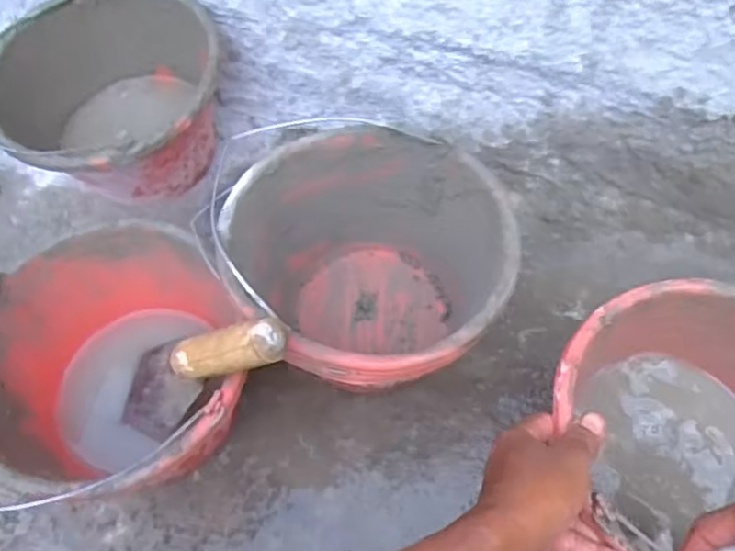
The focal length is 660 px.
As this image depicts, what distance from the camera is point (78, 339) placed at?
0.69 metres

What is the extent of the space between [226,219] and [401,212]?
0.630ft

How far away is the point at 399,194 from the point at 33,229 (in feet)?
1.56

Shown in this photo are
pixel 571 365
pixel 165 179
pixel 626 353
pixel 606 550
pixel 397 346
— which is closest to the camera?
pixel 606 550

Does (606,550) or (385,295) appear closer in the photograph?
(606,550)

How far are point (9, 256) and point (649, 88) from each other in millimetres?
748

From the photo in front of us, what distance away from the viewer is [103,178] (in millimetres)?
741

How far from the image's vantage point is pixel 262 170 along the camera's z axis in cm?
59.4

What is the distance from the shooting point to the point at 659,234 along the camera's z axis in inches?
29.02

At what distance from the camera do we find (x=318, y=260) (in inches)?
27.72

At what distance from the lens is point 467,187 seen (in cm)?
59.2

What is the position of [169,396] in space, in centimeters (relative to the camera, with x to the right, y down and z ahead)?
(-18.4, 11.2, 61.4)

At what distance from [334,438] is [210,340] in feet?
0.72

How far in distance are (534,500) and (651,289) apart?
0.748ft

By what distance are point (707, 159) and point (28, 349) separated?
2.307 feet

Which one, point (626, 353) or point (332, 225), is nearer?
point (626, 353)

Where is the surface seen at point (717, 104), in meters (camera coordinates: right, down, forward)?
(0.329, -0.161, 0.622)

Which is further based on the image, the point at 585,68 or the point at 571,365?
the point at 585,68

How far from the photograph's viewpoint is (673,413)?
58.2 centimetres

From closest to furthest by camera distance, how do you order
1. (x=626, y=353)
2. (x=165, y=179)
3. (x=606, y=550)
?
(x=606, y=550)
(x=626, y=353)
(x=165, y=179)

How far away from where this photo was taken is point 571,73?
2.143ft

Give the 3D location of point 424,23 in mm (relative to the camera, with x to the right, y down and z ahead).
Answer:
(58, -257, 672)

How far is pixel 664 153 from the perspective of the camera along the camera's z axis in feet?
2.29
